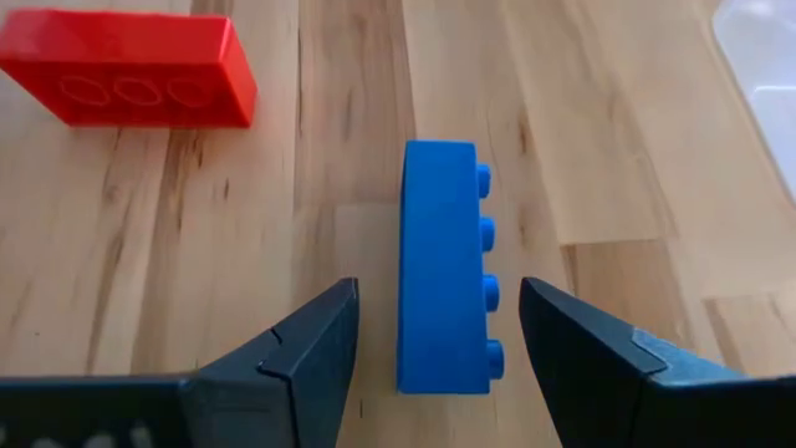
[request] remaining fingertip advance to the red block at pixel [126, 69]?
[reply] Approx. 3.1 cm
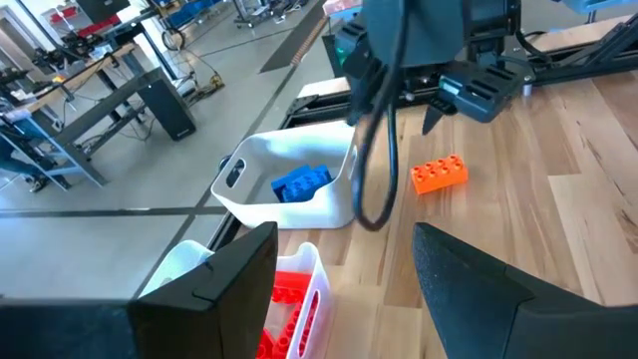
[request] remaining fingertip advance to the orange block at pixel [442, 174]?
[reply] Approx. 28.1 cm
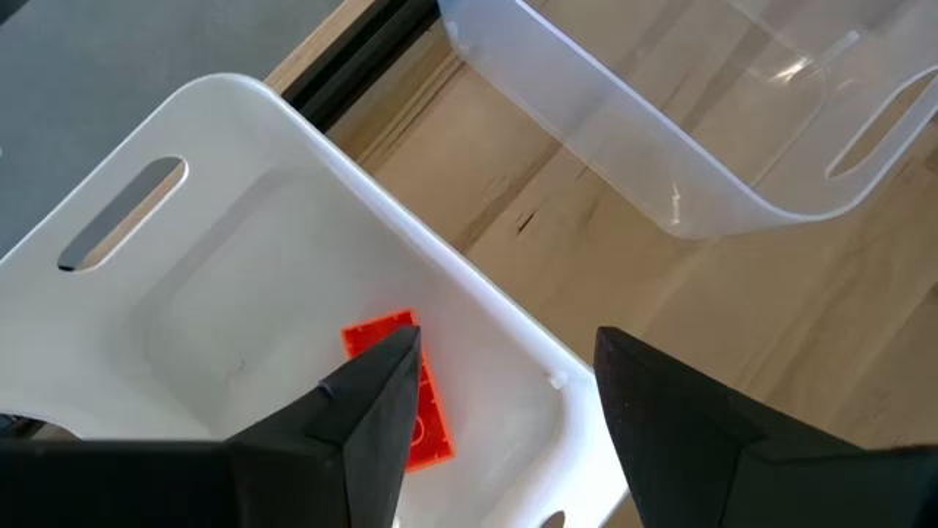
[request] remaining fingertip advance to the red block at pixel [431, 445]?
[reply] Approx. 7.0 cm
